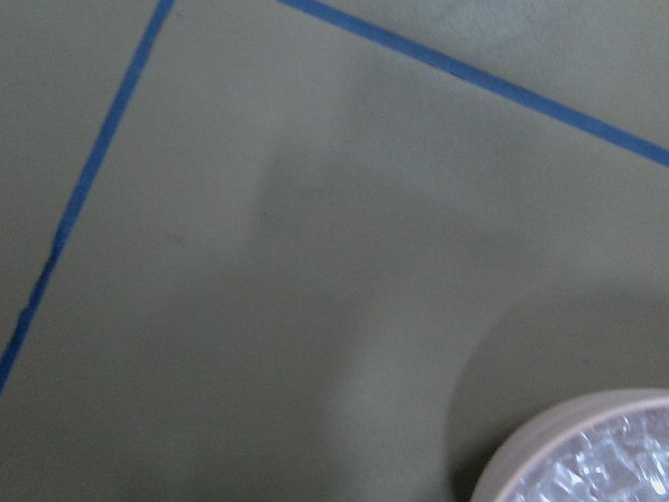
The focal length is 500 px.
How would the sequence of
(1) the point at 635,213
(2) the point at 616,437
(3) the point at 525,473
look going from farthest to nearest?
(1) the point at 635,213 → (2) the point at 616,437 → (3) the point at 525,473

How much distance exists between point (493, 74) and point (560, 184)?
0.266ft

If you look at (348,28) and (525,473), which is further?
(348,28)

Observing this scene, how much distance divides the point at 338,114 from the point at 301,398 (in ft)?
0.60

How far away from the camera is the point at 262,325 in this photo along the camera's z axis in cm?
32.5

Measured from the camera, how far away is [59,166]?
0.33m

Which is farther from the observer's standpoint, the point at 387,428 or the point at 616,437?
the point at 387,428

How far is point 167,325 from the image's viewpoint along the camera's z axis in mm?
327

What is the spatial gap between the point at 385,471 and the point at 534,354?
0.12 metres

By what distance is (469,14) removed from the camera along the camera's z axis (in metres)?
0.32

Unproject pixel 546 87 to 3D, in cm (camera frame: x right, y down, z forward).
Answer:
(13.3, -10.3, 31.4)

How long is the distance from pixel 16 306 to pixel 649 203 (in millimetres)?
413

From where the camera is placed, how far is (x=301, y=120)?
32.0cm

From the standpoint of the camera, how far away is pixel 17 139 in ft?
1.07

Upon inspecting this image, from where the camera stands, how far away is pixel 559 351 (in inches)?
12.53

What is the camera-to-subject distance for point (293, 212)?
12.68 inches

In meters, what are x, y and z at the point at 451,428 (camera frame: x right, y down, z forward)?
(0.074, 0.113, 0.321)

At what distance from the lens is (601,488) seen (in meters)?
0.27

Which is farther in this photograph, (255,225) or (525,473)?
(255,225)

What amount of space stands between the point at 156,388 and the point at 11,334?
0.10 meters

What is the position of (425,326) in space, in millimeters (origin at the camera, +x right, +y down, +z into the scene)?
(58, 48, 321)

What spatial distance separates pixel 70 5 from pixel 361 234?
24.0cm

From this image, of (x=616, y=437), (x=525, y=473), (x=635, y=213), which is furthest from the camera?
(x=635, y=213)
